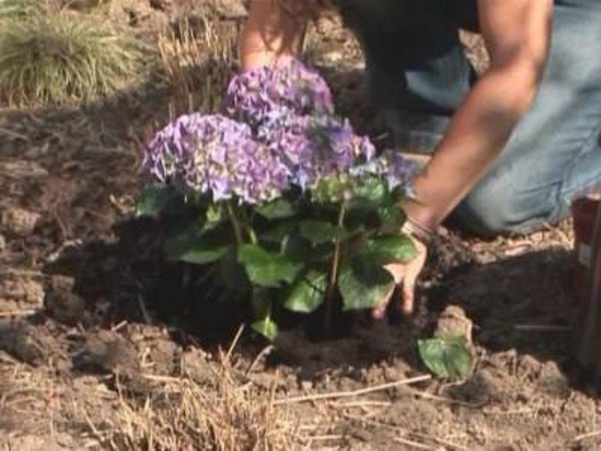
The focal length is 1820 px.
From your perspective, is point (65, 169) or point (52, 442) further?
point (65, 169)

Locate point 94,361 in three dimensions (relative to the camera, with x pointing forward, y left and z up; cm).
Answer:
(358, 41, -27)

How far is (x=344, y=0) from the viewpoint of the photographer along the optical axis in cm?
419

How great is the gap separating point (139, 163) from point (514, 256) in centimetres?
98

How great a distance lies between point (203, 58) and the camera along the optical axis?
497cm

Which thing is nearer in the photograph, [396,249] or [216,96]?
[396,249]

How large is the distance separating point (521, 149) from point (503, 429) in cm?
116

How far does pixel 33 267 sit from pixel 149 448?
104 centimetres

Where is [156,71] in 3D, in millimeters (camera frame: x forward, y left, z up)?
(5102, 404, 432)

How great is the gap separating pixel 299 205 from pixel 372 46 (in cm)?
98

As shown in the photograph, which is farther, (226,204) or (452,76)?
(452,76)

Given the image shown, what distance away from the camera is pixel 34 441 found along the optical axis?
131 inches

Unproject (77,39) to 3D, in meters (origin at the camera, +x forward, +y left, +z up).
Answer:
(5.18, 0.64, 0.53)

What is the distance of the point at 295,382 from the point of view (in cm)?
353

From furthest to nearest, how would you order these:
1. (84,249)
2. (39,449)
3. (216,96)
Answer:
(216,96)
(84,249)
(39,449)

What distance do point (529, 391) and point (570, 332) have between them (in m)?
0.23

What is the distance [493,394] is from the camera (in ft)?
11.5

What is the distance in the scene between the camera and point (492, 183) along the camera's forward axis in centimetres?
437

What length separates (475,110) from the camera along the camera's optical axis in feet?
11.7

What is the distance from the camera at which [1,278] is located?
3953mm

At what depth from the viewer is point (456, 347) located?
3.54m

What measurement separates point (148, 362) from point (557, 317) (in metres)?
0.84

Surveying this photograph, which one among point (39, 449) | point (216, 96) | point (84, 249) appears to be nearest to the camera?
point (39, 449)
